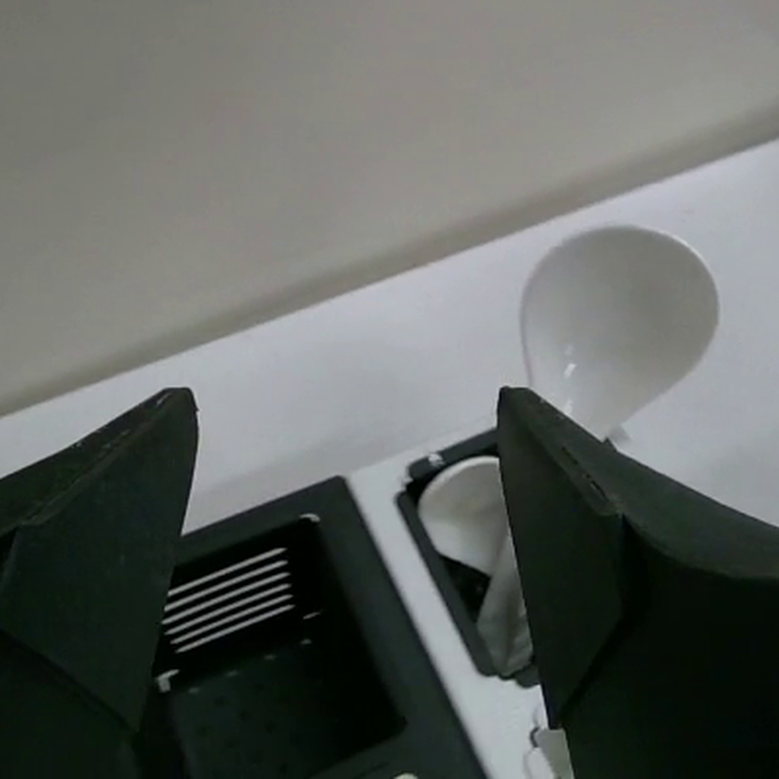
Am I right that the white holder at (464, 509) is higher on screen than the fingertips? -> no
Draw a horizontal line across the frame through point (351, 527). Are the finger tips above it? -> yes
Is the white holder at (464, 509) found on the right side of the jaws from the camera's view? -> yes
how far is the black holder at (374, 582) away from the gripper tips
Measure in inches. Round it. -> 5 in
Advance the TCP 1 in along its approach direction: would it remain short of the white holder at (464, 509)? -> yes
